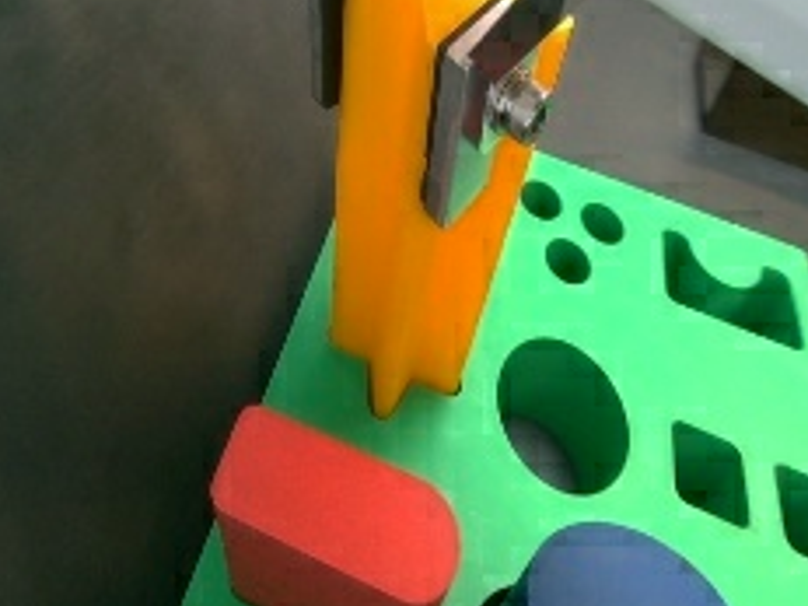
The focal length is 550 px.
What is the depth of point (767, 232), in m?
0.360
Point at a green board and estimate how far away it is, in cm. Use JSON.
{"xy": [669, 355], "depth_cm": 23.9}
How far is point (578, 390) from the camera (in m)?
0.244
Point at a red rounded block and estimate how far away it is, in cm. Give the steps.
Pixel: (330, 537)
Edge pixels: (215, 486), (442, 594)
Size in pixels = √((442 − 215)² + (594 − 486)²) = 251 px
Real size ≈ 6.2 cm
Distance = focal length × real size ÷ size in pixels = 550 × 6.2 ÷ 251 = 13.6 cm
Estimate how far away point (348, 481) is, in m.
0.146
